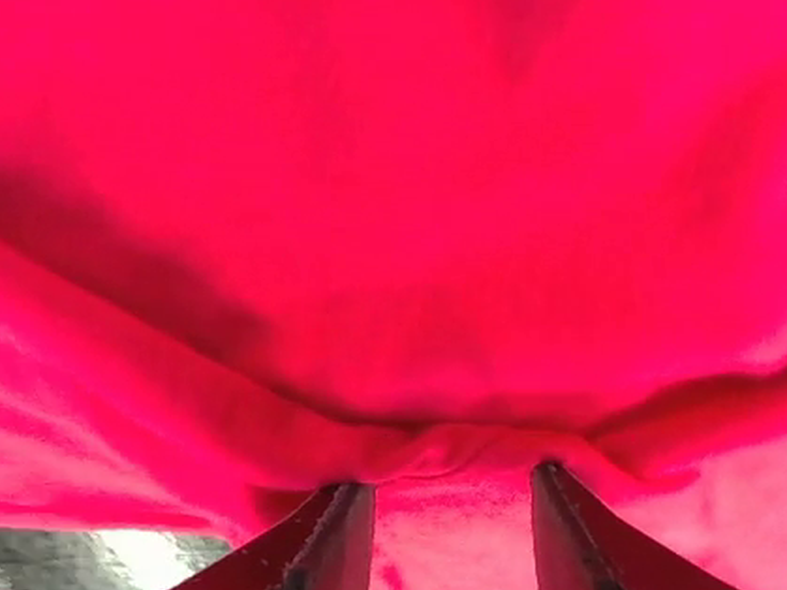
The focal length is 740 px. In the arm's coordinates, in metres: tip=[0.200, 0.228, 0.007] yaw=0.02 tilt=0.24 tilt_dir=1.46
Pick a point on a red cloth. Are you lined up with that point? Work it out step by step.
Red cloth: pixel (239, 218)
Spot straight below the gripper: (449, 477)
Gap right in the picture ~ -0.032 m
Gap up in the picture ~ 0.057 m
Picture right, in the arm's axes = (cos(yaw), sin(yaw)) = (cos(0.02), sin(0.02)) = (1.000, 0.020)
Picture up, in the arm's axes = (-sin(yaw), cos(yaw)) = (-0.020, 1.000)
Move = gap right * picture right + gap up * picture up = -0.032 * (1.000, 0.020) + 0.057 * (-0.020, 1.000) = (-0.033, 0.056) m
New position = tip + move = (0.200, 0.228) + (-0.033, 0.056) = (0.167, 0.284) m
Distance to move = sqrt((-0.033)**2 + 0.056**2) = 0.065 m
Lined up (within 0.02 m)? 0.065 >= 0.02, so no
